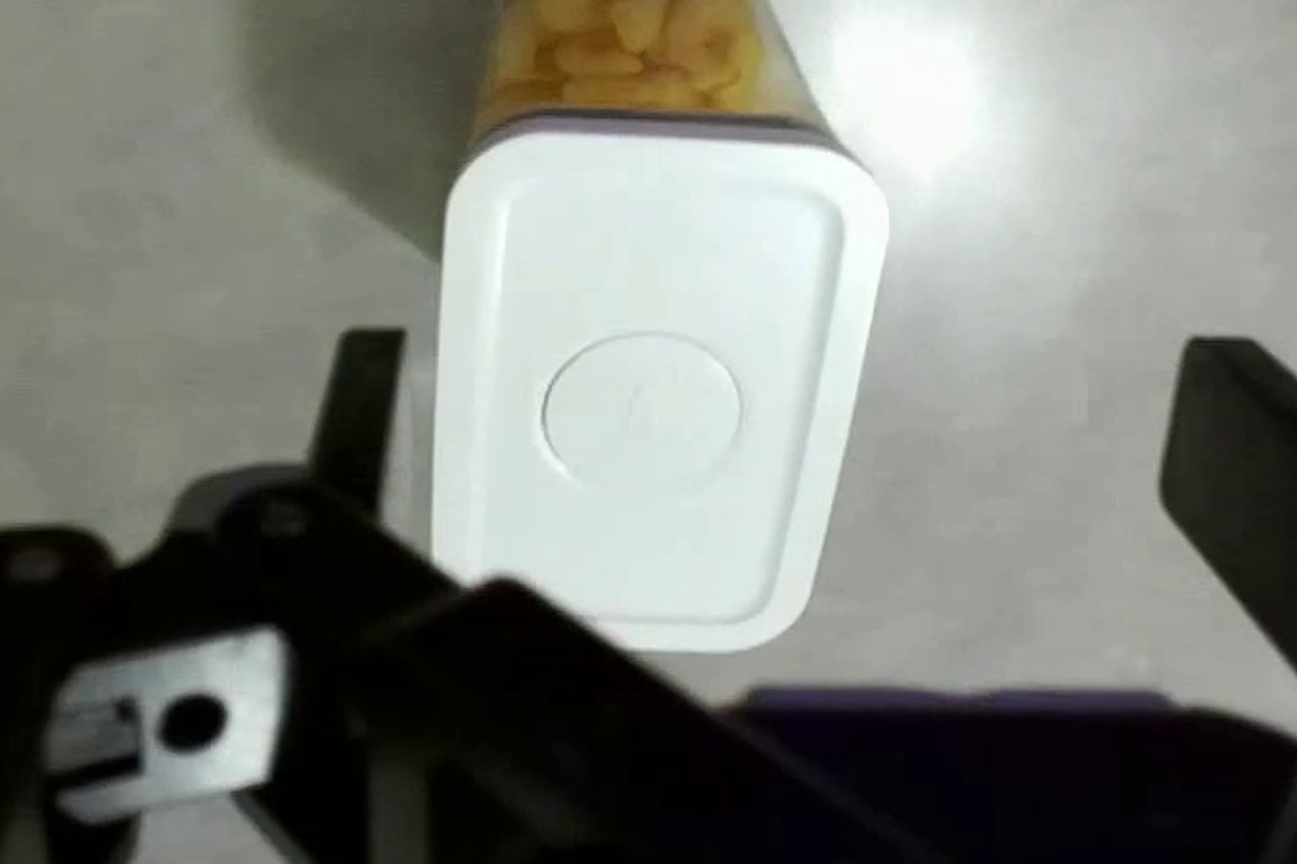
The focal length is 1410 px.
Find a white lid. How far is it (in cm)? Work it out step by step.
Location: (659, 242)
Endpoints: (437, 363), (853, 399)
Size in pixels = √((853 - 437)² + (399 - 363)²) = 418 px
Physical size ≈ 10.6 cm
Depth = focal length × physical size / size in pixels = 1410 × 10.6 / 418 = 35.8 cm
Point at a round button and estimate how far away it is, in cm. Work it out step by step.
Location: (642, 401)
Endpoints: (545, 412), (740, 412)
Size in pixels = 740 - 545 = 195 px
Physical size ≈ 5.0 cm
Depth = focal length × physical size / size in pixels = 1410 × 5.0 / 195 = 36.2 cm
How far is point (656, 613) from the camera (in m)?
0.393
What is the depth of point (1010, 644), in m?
0.630
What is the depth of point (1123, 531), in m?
0.597
